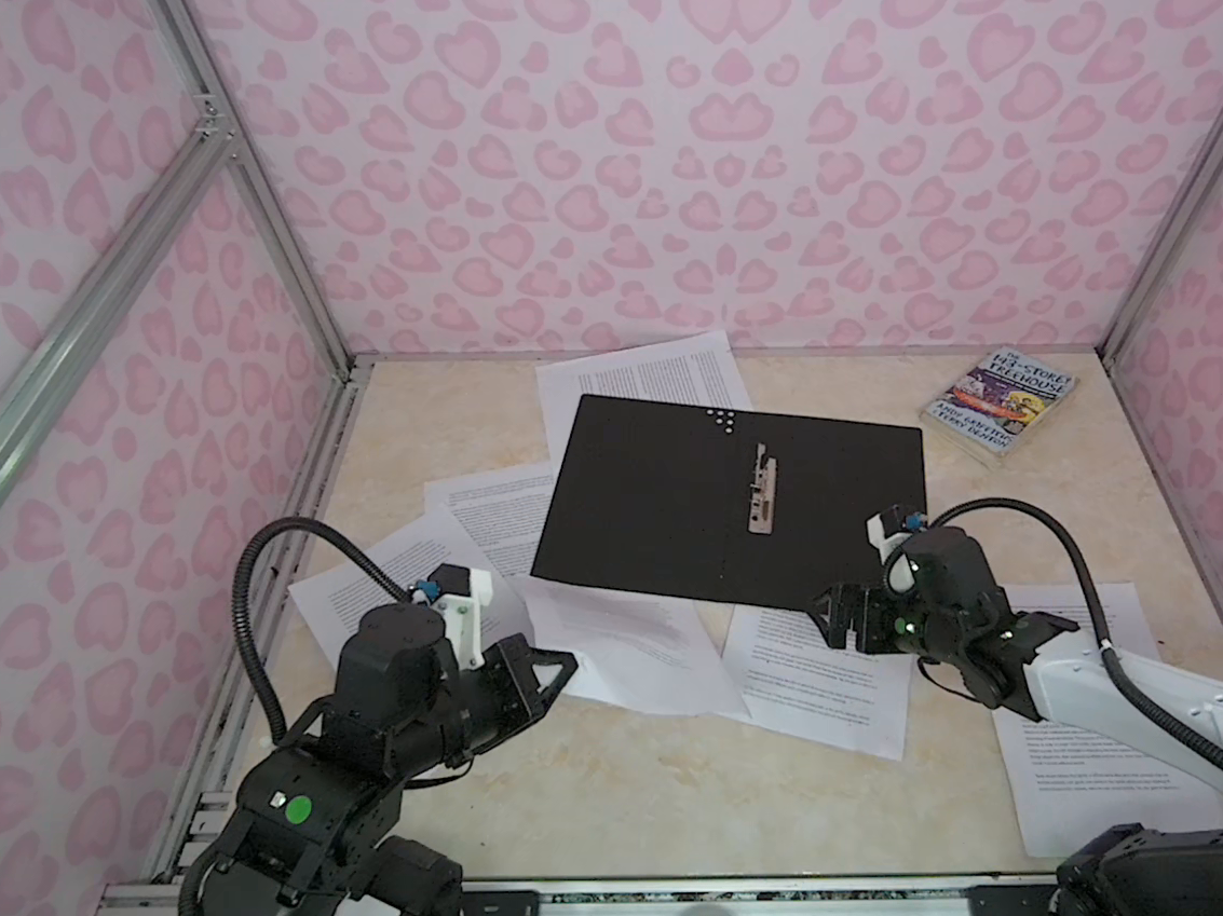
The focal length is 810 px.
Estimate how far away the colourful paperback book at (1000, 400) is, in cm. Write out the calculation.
Actual size ≈ 14.7 cm
Edges: (965, 366), (1035, 435)
Size in the image = sqrt((1035 - 965)^2 + (435 - 366)^2) = 98 px
Depth = focal length * actual size / size in the image = 810 * 14.7 / 98 = 121.5 cm
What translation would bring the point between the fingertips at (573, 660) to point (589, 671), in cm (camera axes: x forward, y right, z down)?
0.2, 1.4, 1.0
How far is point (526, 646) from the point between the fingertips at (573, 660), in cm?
8.8
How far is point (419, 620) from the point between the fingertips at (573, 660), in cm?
19.6
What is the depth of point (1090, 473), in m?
1.097
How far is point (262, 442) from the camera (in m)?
1.069
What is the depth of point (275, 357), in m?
1.115
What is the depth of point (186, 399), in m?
0.917
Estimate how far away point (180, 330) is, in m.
0.905
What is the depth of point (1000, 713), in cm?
87.6
